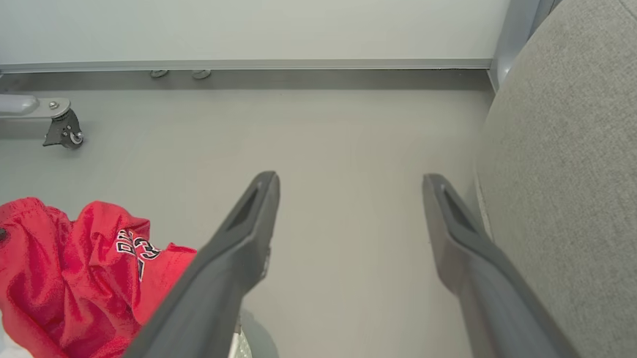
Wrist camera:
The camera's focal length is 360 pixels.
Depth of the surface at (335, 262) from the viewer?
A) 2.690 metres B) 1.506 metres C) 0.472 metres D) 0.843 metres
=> C
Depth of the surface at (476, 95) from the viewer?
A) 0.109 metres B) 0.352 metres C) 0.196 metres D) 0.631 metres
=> D
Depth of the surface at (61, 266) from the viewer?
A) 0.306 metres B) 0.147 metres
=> A
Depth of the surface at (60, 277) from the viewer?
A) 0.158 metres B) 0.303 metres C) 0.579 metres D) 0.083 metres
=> B
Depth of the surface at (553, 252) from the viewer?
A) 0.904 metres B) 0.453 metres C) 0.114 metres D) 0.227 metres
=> D
